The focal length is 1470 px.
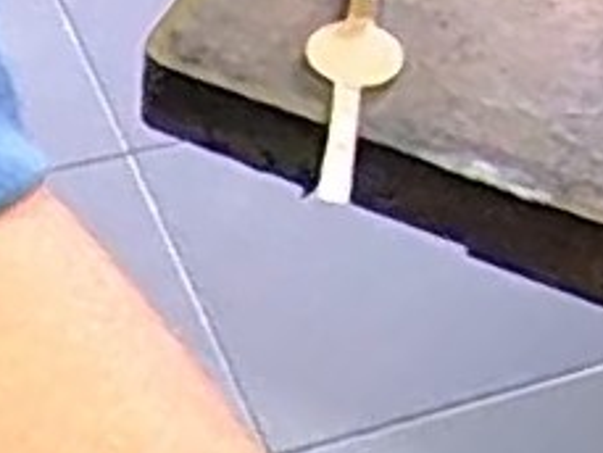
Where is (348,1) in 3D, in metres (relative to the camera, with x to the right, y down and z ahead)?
(0.009, -0.045, 0.292)

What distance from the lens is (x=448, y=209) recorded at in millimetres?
273

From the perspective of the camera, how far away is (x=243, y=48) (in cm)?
28.0

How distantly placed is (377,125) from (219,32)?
0.04m

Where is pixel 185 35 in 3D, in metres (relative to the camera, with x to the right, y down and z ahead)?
(-0.023, -0.037, 0.284)

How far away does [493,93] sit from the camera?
281mm

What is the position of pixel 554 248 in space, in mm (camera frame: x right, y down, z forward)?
(46, 4, 269)

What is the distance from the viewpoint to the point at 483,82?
0.928 ft

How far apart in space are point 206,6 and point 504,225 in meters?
0.07

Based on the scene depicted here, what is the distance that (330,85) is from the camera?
0.902ft

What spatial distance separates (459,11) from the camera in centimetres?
29.7

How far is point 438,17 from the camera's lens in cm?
29.5

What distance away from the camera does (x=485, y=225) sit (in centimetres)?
27.2

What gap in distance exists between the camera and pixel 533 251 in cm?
27.4
